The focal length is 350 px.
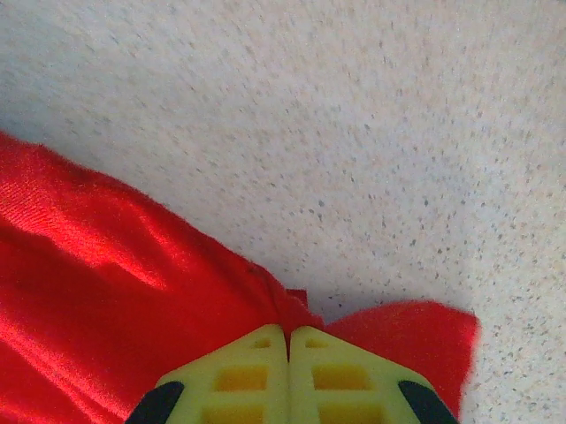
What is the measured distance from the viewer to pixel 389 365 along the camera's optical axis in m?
0.07

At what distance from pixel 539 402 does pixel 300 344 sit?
251 mm

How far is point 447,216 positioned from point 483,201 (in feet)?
0.10

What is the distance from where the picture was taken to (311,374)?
0.222ft

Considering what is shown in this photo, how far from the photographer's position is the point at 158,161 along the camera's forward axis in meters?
0.25

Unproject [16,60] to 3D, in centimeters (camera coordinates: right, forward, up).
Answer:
(-20.1, 25.7, 11.6)

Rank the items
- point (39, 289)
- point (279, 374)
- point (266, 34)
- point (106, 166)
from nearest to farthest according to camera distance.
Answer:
point (279, 374) < point (39, 289) < point (106, 166) < point (266, 34)

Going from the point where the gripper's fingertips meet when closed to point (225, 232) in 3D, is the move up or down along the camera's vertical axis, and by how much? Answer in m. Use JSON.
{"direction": "up", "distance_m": 0.023}

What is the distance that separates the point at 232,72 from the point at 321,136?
0.08 metres

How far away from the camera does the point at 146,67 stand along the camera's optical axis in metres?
0.26

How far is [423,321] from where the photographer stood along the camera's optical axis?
232mm

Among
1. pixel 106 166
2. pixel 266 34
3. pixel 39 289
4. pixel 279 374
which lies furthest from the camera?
pixel 266 34

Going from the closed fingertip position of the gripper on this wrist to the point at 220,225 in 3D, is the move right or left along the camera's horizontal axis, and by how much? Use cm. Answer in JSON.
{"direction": "left", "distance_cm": 4.6}

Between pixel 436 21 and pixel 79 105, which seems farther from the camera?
pixel 436 21

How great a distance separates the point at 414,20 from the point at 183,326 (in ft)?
0.96

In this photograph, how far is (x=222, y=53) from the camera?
0.874 feet

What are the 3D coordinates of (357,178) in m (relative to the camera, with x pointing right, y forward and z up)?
(0.054, 0.255, 0.027)

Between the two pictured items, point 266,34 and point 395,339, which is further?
point 266,34

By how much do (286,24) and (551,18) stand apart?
0.22 metres

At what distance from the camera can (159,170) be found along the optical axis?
0.25m

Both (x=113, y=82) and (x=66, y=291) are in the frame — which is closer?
(x=66, y=291)

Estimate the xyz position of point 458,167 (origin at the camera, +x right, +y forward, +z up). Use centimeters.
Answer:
(13.2, 26.0, 3.6)

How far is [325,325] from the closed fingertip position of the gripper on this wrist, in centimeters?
14.9

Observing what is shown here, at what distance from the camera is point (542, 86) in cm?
27.5

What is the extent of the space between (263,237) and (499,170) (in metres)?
0.19

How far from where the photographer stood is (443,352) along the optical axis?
0.748ft

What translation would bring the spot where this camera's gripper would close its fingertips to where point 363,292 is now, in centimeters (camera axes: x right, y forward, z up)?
(5.3, 14.8, -1.9)
